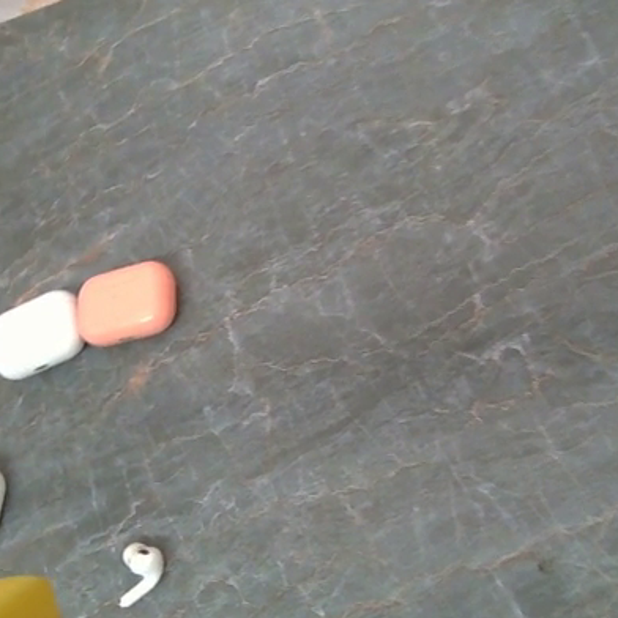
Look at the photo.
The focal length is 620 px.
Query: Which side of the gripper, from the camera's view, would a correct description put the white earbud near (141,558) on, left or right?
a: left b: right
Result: a
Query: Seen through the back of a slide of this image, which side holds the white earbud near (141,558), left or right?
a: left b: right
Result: b
